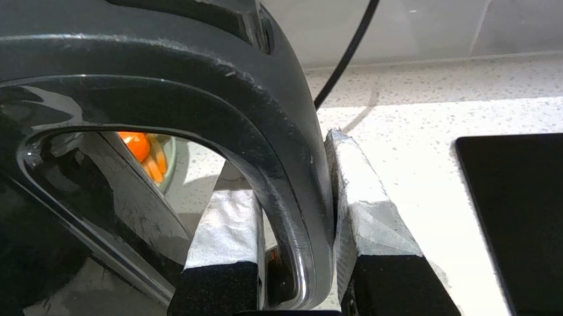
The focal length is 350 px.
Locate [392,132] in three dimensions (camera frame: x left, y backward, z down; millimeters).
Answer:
(-121, -390, -29)

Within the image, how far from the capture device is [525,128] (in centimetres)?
35.9

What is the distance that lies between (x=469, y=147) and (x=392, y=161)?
75mm

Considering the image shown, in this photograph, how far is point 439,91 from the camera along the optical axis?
39.4 cm

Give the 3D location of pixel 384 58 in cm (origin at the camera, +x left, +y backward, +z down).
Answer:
(-12.0, -42.0, -11.9)

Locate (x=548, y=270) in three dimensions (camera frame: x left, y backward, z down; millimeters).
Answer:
(-201, -271, 86)

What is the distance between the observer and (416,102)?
16.19 inches

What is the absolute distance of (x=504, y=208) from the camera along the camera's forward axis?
0.309 metres

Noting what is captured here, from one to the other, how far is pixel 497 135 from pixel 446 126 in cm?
4.7

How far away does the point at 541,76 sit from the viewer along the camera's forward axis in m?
0.367

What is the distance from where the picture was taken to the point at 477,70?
0.380m

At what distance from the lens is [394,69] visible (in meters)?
0.421

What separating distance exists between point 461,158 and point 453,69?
0.104m

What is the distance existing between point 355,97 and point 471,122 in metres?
0.130

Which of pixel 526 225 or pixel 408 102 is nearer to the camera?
pixel 526 225

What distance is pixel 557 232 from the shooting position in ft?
0.953

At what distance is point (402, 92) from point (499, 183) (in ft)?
0.490

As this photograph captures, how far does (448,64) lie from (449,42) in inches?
1.09

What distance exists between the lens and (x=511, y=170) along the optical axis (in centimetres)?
33.3
